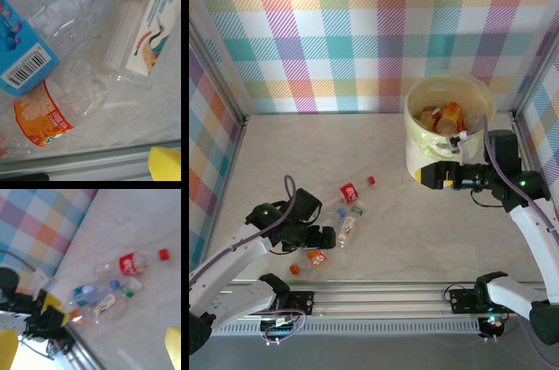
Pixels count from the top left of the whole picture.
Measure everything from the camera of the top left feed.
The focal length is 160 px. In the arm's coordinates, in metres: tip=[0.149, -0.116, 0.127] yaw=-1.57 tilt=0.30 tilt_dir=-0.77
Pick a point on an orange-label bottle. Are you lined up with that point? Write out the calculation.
Orange-label bottle: at (46, 115)
Spot straight below the gripper: (60, 121)
Offset right in the image ≈ -0.012 m
Offset up in the image ≈ 0.005 m
Image right, in the arm's axes = (cos(yaw), sin(yaw)) = (cos(-1.57), sin(-1.57)) = (0.001, -1.000)
Image up, in the arm's axes = (-sin(yaw), cos(yaw)) = (1.000, 0.001)
Move = offset right × image right + offset up × image up = -0.012 × (0.001, -1.000) + 0.005 × (1.000, 0.001) = (0.005, 0.012) m
Target = tip + move = (0.149, -0.116) + (0.005, 0.012) = (0.154, -0.104) m
Distance to move = √(0.005² + 0.012²) = 0.013 m
Lined up (within 0.02 m)? 0.013 < 0.02, so yes
